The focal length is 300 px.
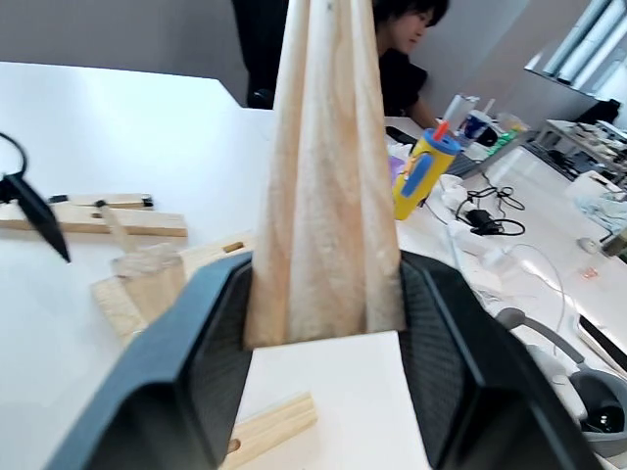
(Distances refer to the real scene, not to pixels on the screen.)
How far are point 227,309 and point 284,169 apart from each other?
45 mm

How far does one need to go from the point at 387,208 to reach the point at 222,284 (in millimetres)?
50

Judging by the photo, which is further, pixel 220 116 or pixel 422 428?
pixel 220 116

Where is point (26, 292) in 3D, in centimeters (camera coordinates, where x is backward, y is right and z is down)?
(-35.4, -34.9, 5.2)

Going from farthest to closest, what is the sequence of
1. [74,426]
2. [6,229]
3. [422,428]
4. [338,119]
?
[6,229], [338,119], [422,428], [74,426]

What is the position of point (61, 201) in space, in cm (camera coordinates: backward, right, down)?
(-44.0, -38.1, -7.1)

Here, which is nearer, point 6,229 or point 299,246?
point 299,246

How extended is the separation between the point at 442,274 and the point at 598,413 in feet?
2.103

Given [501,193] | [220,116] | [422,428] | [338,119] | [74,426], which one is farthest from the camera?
[501,193]

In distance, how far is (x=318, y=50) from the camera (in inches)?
4.15

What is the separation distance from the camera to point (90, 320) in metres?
0.359

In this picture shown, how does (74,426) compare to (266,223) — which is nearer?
(74,426)

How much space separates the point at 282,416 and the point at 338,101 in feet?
1.137

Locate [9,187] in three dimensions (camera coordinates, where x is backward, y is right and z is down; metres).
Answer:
(-0.211, -0.222, -0.044)

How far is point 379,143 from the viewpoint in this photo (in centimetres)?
9.3

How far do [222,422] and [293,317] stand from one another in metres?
0.028

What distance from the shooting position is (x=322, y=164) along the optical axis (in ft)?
0.289

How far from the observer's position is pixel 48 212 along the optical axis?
20.8 centimetres

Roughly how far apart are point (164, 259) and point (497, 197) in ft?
3.750

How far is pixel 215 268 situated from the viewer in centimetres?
7.3

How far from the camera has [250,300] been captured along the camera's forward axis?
0.254 feet

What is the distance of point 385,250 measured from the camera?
8.2 centimetres

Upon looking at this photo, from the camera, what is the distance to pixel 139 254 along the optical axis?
0.184 meters
